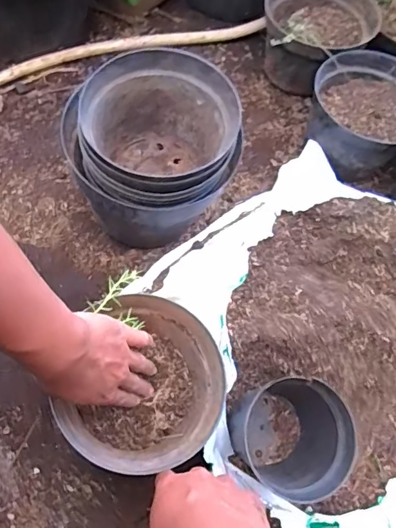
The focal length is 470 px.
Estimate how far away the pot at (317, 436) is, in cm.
52.1
